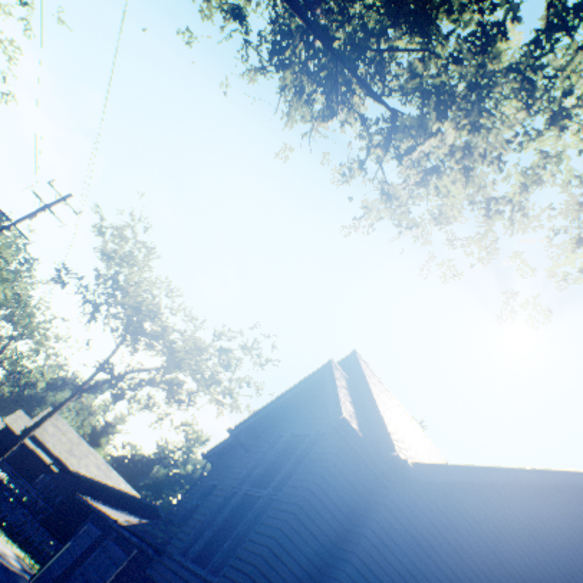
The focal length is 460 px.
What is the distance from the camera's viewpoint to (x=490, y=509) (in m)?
9.60

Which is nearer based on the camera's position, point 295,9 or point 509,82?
point 509,82

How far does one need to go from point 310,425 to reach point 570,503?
7.03 meters

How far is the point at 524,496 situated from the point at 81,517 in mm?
32638

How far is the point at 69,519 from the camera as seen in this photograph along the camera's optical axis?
33.3m

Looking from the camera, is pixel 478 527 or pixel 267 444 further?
pixel 267 444

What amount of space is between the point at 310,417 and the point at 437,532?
3.80m

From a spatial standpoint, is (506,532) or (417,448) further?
(417,448)

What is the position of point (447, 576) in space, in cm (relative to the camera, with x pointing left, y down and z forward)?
(-309, 557, 860)

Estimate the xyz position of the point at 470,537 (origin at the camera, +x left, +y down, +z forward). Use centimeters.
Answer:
(-377, 512, 912)

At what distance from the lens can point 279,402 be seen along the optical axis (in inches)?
475

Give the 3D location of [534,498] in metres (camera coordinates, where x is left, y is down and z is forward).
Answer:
(-5.88, 4.98, 10.35)

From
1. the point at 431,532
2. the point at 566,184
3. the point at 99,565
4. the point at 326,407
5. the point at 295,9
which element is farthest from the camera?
the point at 99,565

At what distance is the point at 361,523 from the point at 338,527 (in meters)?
0.43

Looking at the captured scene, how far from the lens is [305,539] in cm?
806

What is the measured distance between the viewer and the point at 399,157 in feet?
36.1

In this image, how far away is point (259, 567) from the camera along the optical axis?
7573 mm

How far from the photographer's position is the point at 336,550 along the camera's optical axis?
27.0 feet

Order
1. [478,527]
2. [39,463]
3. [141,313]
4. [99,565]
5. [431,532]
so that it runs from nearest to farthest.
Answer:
1. [431,532]
2. [478,527]
3. [99,565]
4. [141,313]
5. [39,463]

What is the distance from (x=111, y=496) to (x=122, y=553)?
2097 cm

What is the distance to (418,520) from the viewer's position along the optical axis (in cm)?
864

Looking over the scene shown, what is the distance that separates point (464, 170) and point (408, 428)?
7.29m

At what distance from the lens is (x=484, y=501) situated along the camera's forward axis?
9.57 metres
